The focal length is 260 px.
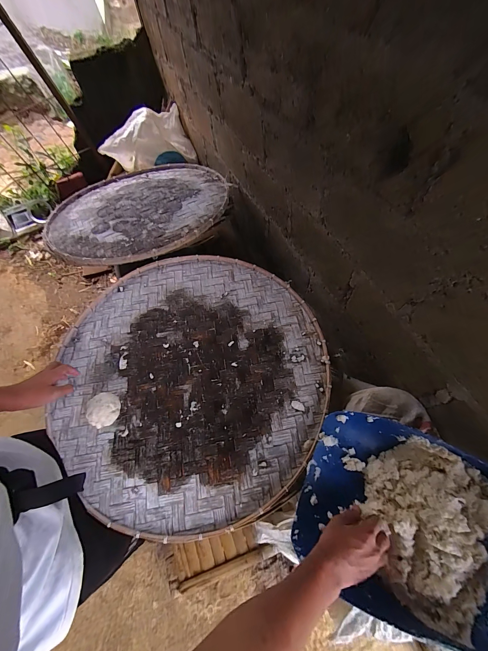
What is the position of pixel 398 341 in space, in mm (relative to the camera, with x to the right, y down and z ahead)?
(363, 37, 621)

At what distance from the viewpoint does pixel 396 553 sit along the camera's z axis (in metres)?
0.491

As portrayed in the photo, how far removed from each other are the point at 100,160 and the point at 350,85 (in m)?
1.665

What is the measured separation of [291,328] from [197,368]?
28.0cm

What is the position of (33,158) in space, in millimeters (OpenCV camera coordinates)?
(-1245, -987, 1566)

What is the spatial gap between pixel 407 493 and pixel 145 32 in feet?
6.385

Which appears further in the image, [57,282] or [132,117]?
[57,282]

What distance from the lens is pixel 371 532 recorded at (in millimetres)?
443

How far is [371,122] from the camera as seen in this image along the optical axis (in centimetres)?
44.5

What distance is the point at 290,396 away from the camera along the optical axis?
65.6 cm

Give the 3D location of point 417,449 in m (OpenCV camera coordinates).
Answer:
(0.366, 0.262, 0.559)

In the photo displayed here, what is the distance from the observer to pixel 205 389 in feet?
2.177

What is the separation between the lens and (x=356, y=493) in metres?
0.556

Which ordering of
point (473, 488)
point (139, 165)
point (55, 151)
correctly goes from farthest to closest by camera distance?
point (55, 151) > point (139, 165) > point (473, 488)

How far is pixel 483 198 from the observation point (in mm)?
344

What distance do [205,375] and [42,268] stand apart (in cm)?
160.2

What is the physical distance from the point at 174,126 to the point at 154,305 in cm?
113.6

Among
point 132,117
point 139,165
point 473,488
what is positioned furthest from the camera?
point 139,165

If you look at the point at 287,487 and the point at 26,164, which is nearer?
the point at 287,487

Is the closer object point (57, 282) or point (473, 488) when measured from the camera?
point (473, 488)

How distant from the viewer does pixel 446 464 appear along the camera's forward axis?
516 millimetres

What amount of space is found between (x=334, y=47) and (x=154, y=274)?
26.06 inches

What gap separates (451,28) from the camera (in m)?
0.309
